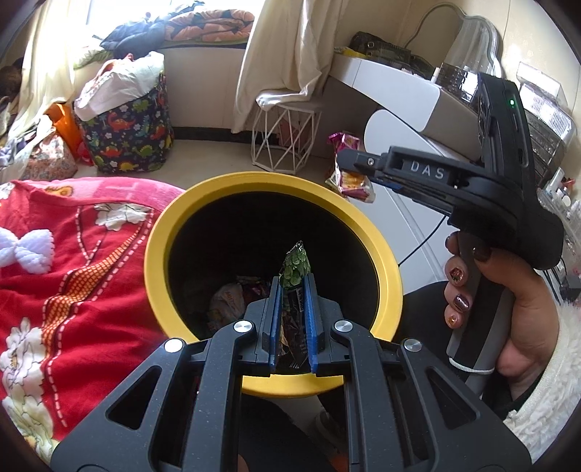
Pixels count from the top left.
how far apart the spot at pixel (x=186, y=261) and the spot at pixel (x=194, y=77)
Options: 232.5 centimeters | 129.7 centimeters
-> 129.7 centimeters
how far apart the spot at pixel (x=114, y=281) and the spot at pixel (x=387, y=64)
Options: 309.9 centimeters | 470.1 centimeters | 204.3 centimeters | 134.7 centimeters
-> 134.7 centimeters
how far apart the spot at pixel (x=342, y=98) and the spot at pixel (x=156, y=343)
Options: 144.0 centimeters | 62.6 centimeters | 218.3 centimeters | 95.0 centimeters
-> 144.0 centimeters
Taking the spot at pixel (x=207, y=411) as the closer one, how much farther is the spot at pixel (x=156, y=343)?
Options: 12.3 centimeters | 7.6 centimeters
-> 12.3 centimeters
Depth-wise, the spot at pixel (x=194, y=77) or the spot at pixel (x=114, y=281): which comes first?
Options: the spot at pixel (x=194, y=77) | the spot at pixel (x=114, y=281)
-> the spot at pixel (x=114, y=281)
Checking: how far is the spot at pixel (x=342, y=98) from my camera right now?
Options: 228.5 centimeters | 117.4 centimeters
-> 117.4 centimeters
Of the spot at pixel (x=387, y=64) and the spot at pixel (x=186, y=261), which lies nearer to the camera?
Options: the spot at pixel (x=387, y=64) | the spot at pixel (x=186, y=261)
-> the spot at pixel (x=186, y=261)
